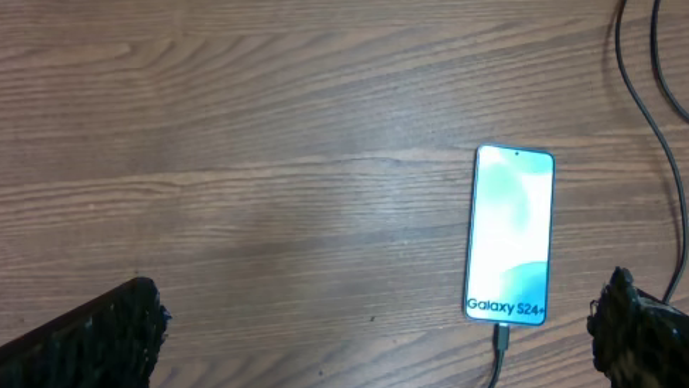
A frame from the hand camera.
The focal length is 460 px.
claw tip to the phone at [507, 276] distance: 35 centimeters
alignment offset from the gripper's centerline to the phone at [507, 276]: right: 11 centimeters / down: 22 centimeters
